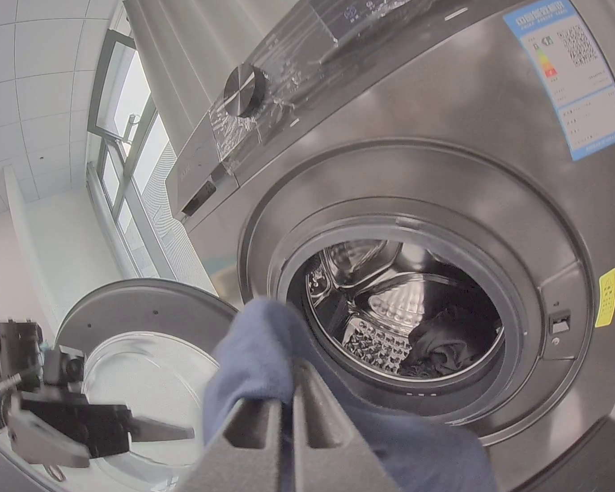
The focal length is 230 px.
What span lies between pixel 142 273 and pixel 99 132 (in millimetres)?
1791

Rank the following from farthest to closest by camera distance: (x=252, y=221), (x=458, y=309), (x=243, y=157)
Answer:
(x=458, y=309)
(x=252, y=221)
(x=243, y=157)

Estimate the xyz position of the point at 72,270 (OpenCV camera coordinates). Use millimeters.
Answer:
(-3011, 358, 2109)

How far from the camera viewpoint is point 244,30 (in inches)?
25.92

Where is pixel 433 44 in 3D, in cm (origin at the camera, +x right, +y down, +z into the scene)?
(9.6, -14.3, 12.4)

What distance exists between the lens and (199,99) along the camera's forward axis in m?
0.86

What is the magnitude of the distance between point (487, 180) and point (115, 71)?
8.719 feet

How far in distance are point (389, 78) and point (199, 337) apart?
0.40 m

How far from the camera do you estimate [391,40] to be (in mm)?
135

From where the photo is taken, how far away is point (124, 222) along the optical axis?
247.0 cm

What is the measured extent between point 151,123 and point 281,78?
202.6cm

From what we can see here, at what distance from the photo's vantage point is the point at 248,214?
296mm

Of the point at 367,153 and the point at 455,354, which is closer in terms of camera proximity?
the point at 367,153

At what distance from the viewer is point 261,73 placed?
198mm

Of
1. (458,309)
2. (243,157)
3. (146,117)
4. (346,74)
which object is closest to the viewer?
(346,74)

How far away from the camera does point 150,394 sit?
26.1 cm

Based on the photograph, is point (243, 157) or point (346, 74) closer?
point (346, 74)

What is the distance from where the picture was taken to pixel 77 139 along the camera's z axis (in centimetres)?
176.3

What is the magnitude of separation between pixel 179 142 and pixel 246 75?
105.0 centimetres

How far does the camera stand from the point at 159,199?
6.072 ft

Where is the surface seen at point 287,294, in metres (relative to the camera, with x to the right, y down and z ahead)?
(-0.027, 0.068, 0.321)

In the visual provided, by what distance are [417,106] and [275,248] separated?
226mm

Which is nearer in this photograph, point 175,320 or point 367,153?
point 367,153
